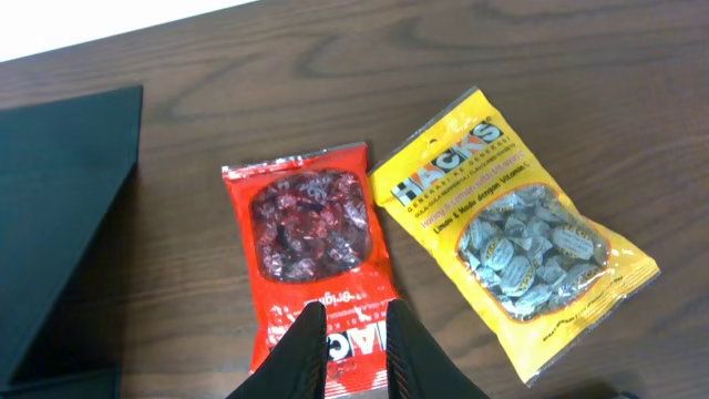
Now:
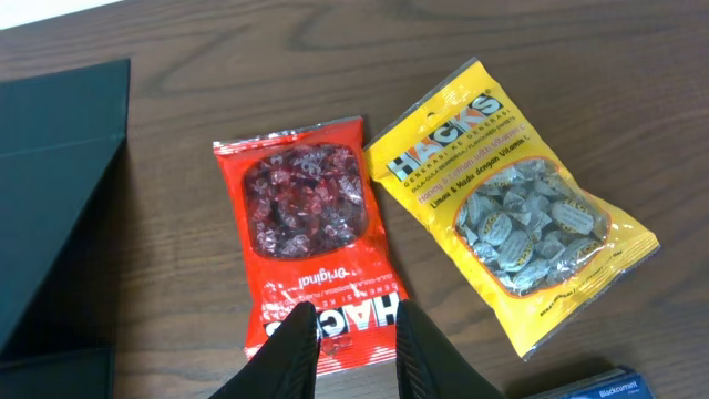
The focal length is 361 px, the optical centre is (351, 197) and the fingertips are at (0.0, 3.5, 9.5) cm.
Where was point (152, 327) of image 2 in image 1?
[158, 349]
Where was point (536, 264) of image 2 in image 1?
[538, 289]
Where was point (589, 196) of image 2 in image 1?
[589, 222]
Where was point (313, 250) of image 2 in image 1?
[318, 273]
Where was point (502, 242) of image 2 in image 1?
[504, 267]
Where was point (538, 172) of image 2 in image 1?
[539, 198]
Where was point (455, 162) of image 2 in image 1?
[457, 188]
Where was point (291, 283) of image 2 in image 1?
[297, 306]
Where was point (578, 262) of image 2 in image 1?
[580, 287]
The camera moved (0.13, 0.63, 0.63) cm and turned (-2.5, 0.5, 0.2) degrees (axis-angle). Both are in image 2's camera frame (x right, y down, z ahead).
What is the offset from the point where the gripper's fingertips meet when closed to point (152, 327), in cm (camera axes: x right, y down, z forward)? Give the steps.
Match in image 1: (158, 349)
Lens distortion: small
With the camera's turn undone = (158, 349) rotated by (2.5, -0.5, -0.2) degrees = (158, 332)
Shift in x = 158 - 152 = 6 px, too small to triangulate
Depth ≈ 25.8 cm
Right of the camera ≈ -14.4 cm
Down from the camera ≈ 9.4 cm
Offset = (right, down, depth) - fingertips = (-14.4, 9.4, 25.8) - (0.0, 3.5, 9.5) = (-14.4, 5.9, 16.3) cm
Would closing now pinch that exact spot? no
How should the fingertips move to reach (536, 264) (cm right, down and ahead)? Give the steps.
Match in image 1: (538, 289)
Lens distortion: small
With the camera's turn undone = (538, 289) rotated by (2.5, -0.5, -0.2) degrees = (532, 271)
Shift in y = 271 - 264 = 7 px, too small to triangulate
Depth ≈ 21.8 cm
Right of the camera = (x - centre x) * depth / focal length = (536 - 351) * 21.8 / 361 = 11.2 cm
Down from the camera = (y - centre y) * depth / focal length = (264 - 197) * 21.8 / 361 = 4.0 cm
Offset = (right, down, depth) - fingertips = (11.2, 4.0, 21.8) - (0.0, 3.5, 9.5) = (11.2, 0.5, 12.3) cm
Would closing now pinch that exact spot? no
